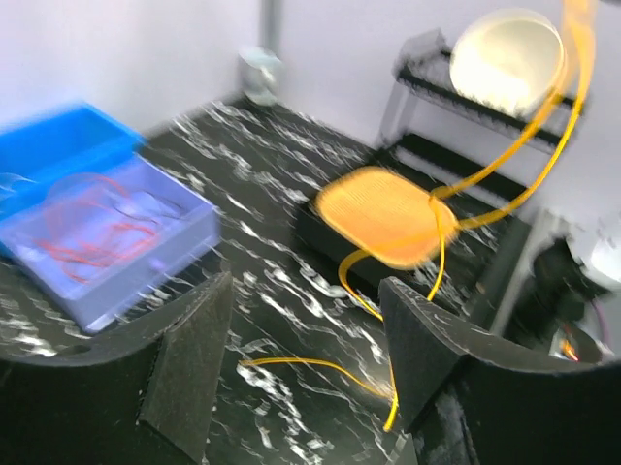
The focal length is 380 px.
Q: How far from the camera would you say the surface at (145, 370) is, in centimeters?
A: Roughly 7.2cm.
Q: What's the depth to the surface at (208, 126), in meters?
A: Roughly 0.828m.
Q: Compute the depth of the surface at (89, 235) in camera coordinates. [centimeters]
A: Roughly 57.1cm.
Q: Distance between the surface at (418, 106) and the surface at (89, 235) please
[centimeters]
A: Roughly 66.4cm.
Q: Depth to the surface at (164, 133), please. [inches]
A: Roughly 31.1in.
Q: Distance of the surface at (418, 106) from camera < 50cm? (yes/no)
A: No.
